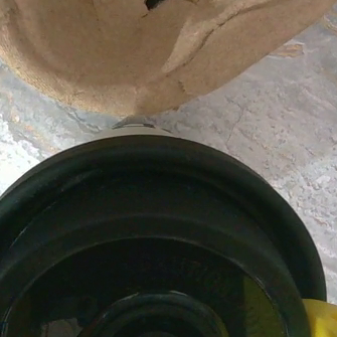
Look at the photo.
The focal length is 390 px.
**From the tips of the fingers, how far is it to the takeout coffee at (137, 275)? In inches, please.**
1.0 inches.

